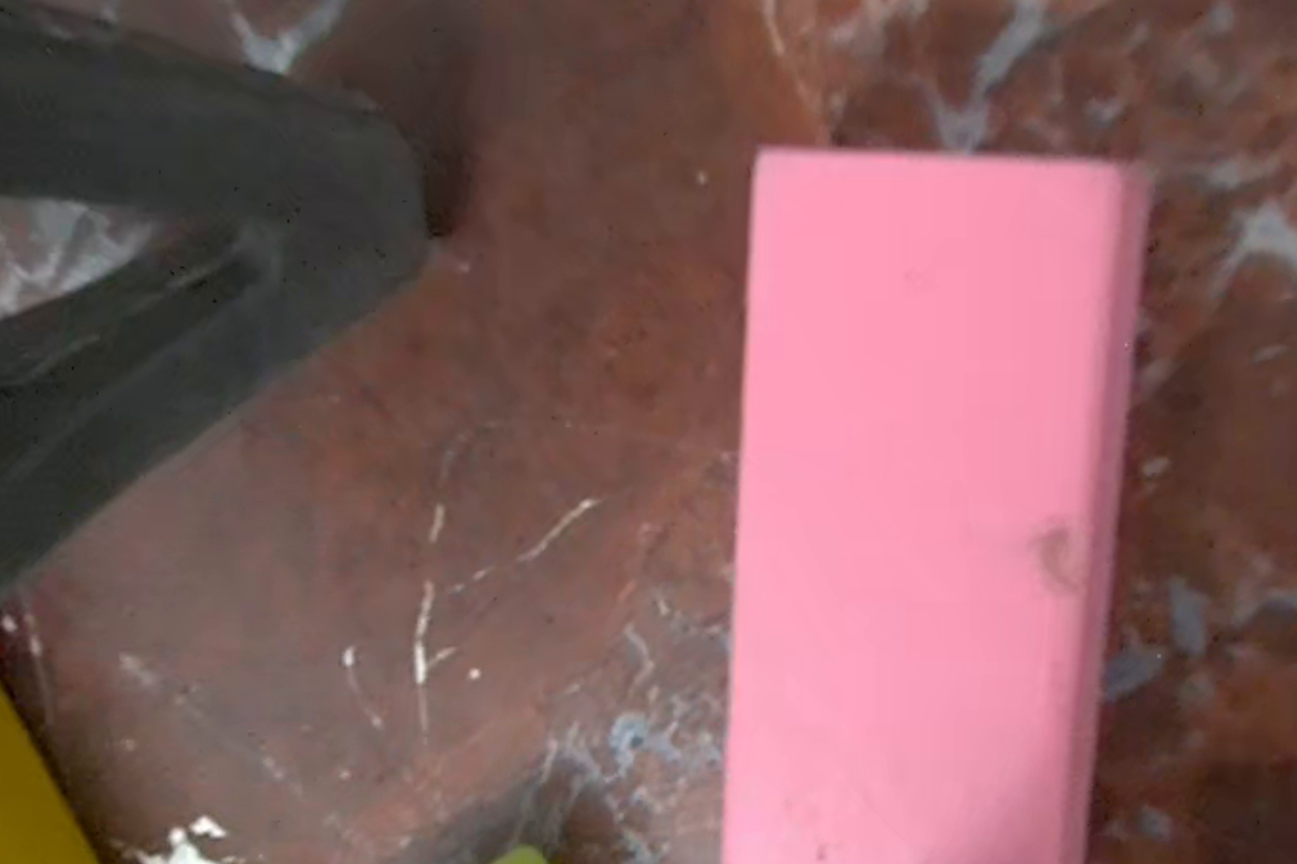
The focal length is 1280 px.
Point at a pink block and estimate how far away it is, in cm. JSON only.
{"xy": [938, 280], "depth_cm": 9.6}
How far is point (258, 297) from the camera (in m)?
0.115
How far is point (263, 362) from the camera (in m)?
0.118
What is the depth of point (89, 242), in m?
0.150
